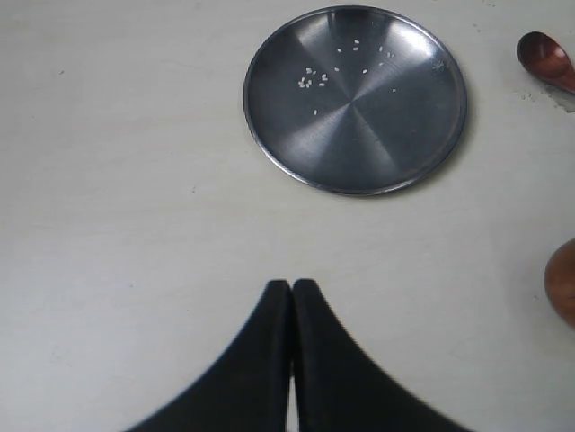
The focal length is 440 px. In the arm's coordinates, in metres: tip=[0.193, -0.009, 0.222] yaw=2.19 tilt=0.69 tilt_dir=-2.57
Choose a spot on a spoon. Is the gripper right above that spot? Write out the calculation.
Spoon: pixel (544, 58)
Spot straight below the gripper: (276, 335)
Offset right in the picture ≈ 0.256 m
Offset up in the picture ≈ 0.255 m
Picture right, in the arm's axes = (cos(yaw), sin(yaw)) = (cos(2.19), sin(2.19)) = (-0.580, 0.814)
Picture up, in the arm's axes = (-sin(yaw), cos(yaw)) = (-0.814, -0.580)
Move = offset right * picture right + offset up * picture up = 0.256 * (-0.580, 0.814) + 0.255 * (-0.814, -0.580) = (-0.356, 0.060) m
Goal = tip + move = (0.193, -0.009) + (-0.356, 0.060) = (-0.163, 0.051) m
Distance to move = sqrt((-0.356)^2 + 0.060^2) = 0.361 m
Lined up (within 0.02 m)? 0.361 >= 0.02, so no
